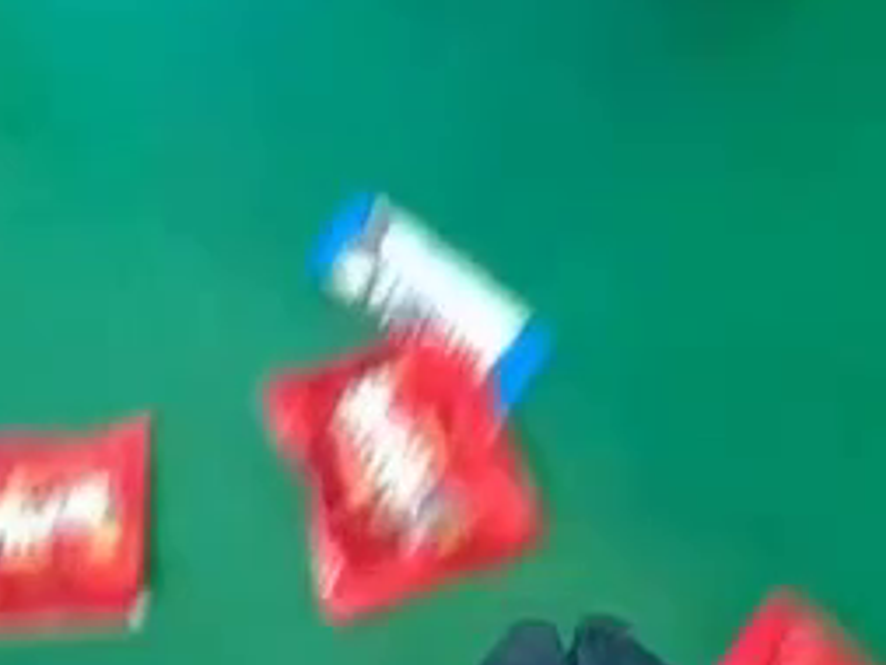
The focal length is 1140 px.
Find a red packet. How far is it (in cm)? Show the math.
Location: (393, 439)
Edge pixels: (312, 498), (505, 434)
Size in pixels = sqrt((505 - 312)**2 + (498 - 434)**2) = 203 px
Real size ~ 6.7 cm
Depth = focal length * real size / size in pixels = 1140 * 6.7 / 203 = 37.6 cm
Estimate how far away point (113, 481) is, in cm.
39.9
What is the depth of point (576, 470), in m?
0.352
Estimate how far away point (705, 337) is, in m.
0.350
